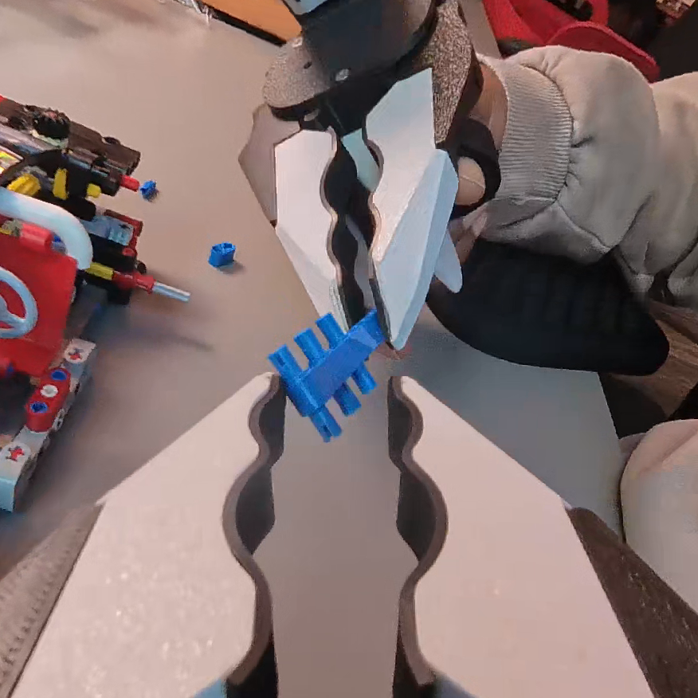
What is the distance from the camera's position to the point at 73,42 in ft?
1.602

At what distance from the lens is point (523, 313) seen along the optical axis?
0.370 metres

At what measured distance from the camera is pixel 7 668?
6.6 cm

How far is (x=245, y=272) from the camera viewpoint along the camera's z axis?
13.26 inches

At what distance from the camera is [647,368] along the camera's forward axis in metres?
0.409

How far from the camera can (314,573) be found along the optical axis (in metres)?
0.205

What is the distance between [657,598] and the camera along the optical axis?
77mm

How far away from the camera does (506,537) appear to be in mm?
87

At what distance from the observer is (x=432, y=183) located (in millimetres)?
209
